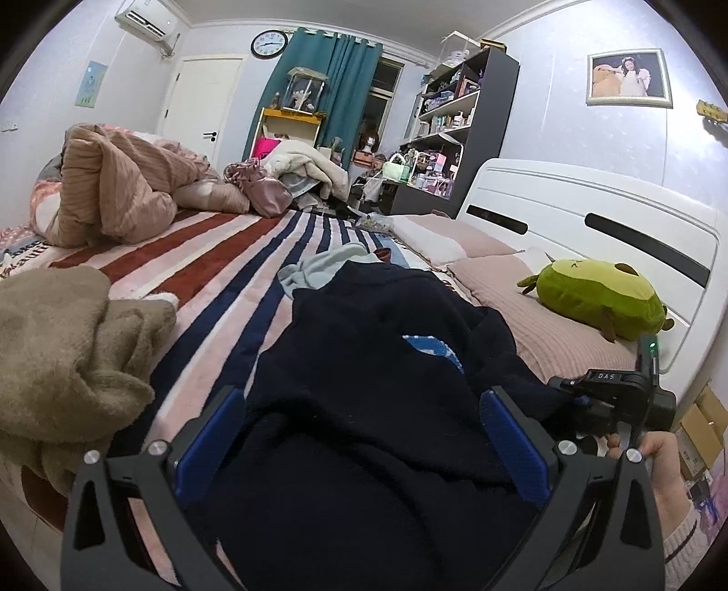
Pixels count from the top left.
viewer distance to pixel (491,97): 1272 mm
bed position in the image: (214,268)
pixel (551,487) range from camera: 54 mm
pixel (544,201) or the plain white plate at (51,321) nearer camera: no plain white plate in view
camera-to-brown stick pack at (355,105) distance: not in the image
